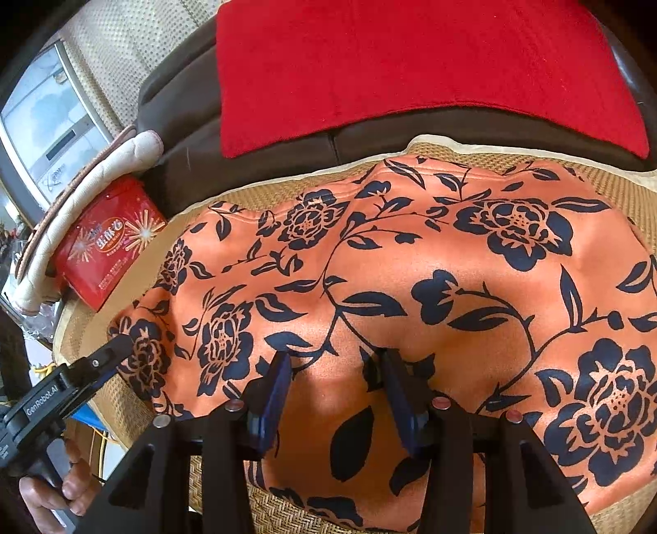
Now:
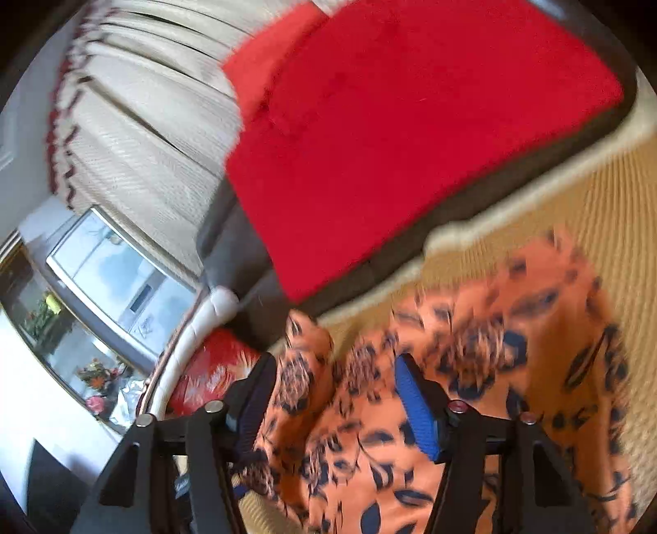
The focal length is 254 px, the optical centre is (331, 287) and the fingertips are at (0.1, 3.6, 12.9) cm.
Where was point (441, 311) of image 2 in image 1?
[448, 180]
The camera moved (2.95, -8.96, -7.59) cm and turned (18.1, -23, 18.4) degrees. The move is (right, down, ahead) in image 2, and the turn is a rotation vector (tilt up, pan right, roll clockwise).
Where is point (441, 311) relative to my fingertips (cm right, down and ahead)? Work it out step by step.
In image 1: (448, 180)
Lens distortion: too large to triangulate
Depth by eye ≈ 22.7 cm
Right of the camera ≈ 10.6 cm
Down from the camera ≈ 2.3 cm
From the fingertips = (right, down, depth) − fingertips = (10.6, 2.3, 22.7) − (0.1, 3.6, 12.9) = (10.5, -1.3, 9.8) cm
Between the fingers? no
